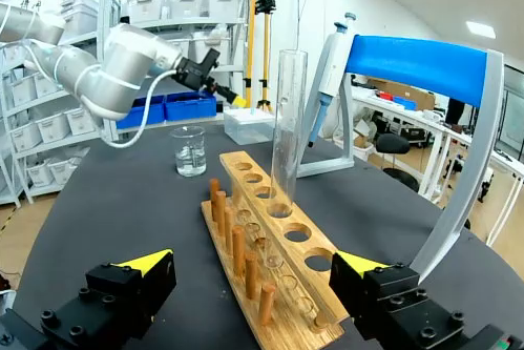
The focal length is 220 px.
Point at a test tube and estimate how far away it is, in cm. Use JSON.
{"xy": [293, 62], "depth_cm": 12.7}
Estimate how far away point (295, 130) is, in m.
0.150
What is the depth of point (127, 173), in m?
0.417
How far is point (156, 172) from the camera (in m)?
0.423
